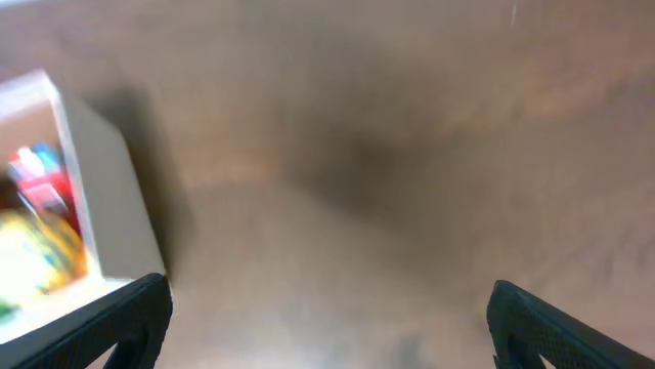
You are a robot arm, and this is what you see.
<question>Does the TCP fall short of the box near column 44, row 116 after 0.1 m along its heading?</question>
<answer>Yes.</answer>
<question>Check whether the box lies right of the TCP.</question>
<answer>No.</answer>
